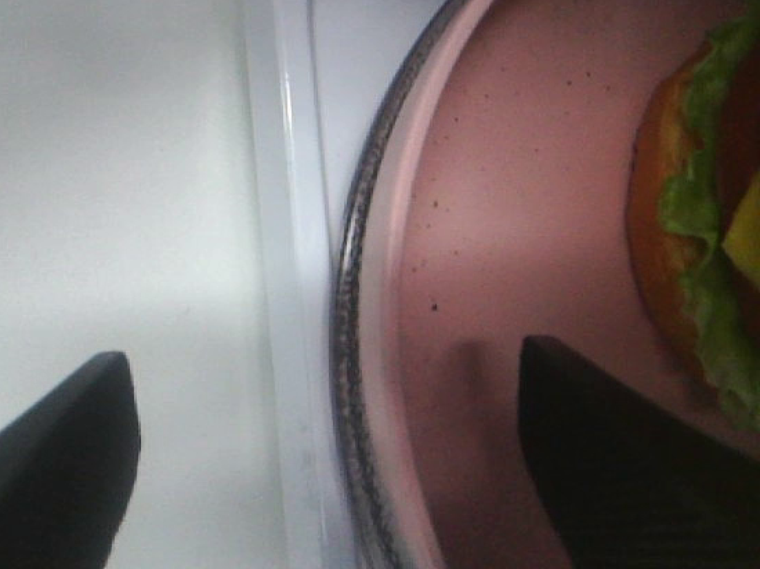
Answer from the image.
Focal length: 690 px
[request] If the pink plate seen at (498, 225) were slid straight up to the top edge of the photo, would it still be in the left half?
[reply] No
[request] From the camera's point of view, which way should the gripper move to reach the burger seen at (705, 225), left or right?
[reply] Right
